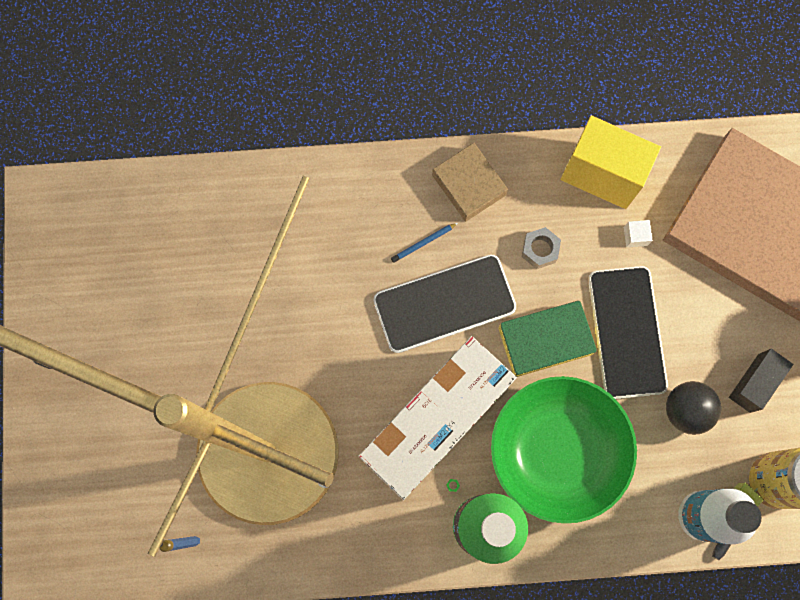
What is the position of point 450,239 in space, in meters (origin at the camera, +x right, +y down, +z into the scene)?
(0.057, -0.068, 1.154)

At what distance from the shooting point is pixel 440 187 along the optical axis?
1166mm

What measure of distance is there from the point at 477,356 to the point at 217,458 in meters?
0.300

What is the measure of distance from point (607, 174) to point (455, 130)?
1.059m

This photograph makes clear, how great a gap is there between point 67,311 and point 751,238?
758 millimetres

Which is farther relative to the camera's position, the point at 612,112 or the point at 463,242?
the point at 612,112

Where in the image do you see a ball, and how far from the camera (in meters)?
(693, 407), 1.061 meters

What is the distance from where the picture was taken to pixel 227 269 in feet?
3.762

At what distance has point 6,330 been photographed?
721 mm

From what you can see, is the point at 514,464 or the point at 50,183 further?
the point at 50,183

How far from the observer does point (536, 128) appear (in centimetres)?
212.4

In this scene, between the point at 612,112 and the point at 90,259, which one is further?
the point at 612,112

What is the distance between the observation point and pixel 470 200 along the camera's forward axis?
1138mm

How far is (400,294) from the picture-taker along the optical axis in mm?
1133

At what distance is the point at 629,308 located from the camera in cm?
113.1

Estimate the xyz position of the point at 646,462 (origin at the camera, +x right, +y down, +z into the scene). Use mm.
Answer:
(266, 175, 1105)

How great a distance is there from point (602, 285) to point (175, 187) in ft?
1.617

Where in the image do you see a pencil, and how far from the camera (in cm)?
(179,543), 79.4 cm

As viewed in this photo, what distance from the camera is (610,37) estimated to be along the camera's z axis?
7.104 ft
